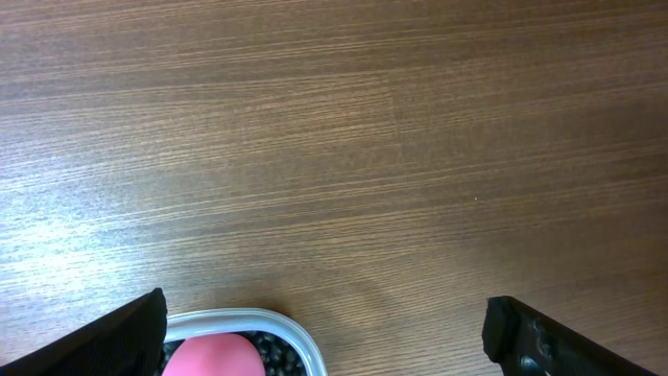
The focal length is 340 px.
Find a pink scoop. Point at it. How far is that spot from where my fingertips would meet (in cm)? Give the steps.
Where the fingertips would meet: at (329, 311), depth ≈ 9.5 cm
Pink scoop: at (219, 354), depth ≈ 20.2 cm
Forward = object depth - fingertip depth = 20.2 - 9.5 = 10.7 cm
Right of the fingertips ≈ -6.6 cm
Down from the fingertips ≈ 6.6 cm
Distance = √(forward² + right² + down²) = √(10.7² + (-6.6)² + 6.6²) = 14.2 cm
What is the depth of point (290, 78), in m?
0.281
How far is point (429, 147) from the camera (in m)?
0.280
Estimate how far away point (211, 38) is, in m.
0.282
